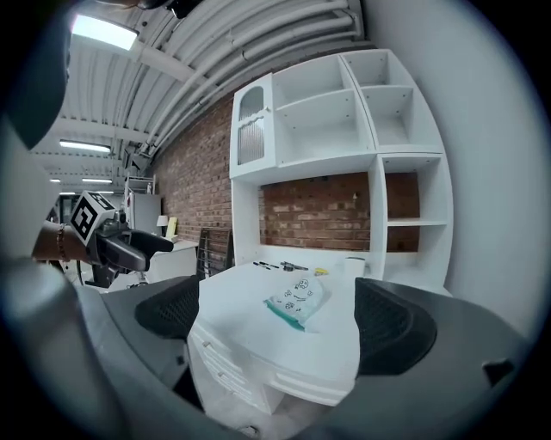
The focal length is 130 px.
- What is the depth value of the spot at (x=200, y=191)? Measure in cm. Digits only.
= 138.3
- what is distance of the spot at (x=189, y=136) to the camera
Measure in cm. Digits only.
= 152.1
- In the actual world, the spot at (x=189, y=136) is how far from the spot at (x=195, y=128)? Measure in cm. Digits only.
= 16.8
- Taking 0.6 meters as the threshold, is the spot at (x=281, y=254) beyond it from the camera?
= Yes.
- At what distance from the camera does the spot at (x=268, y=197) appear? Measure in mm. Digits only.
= 955
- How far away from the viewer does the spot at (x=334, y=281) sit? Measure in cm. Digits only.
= 50.1
